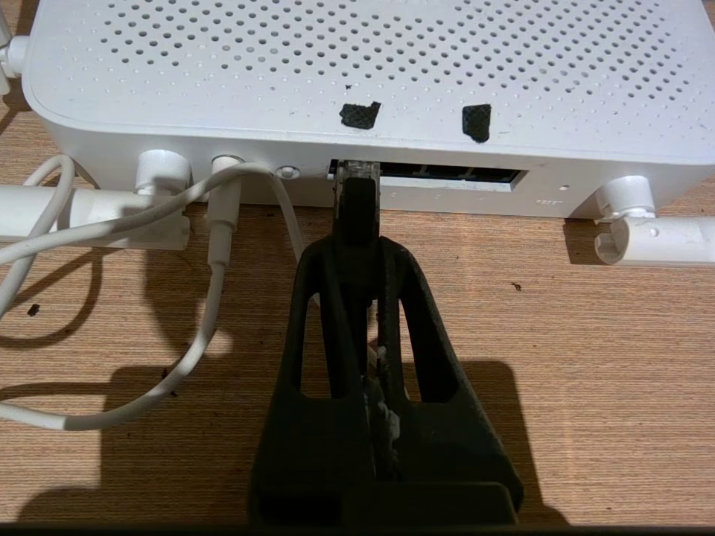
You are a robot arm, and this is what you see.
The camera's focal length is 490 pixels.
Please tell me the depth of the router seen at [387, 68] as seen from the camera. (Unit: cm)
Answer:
Close to 13.3 centimeters.
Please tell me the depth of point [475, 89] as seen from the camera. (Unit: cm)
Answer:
Close to 13.5 centimeters.
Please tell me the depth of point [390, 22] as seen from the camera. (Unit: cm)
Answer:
Close to 13.9 centimeters.
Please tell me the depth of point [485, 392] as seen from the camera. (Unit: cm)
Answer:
Close to 14.4 centimeters.
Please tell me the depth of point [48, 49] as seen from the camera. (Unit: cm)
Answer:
Close to 11.9 centimeters.
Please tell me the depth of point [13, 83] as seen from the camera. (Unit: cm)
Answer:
Close to 15.4 centimeters.
